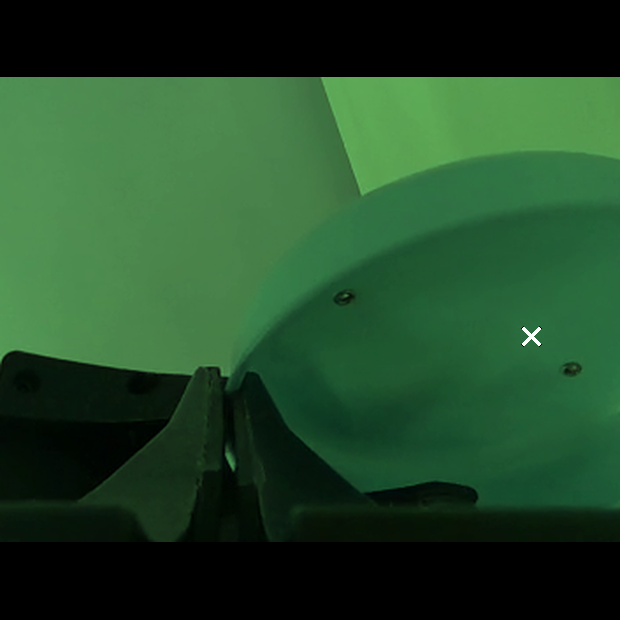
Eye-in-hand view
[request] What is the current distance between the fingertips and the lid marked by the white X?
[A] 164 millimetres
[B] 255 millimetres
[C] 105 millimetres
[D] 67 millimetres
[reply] D
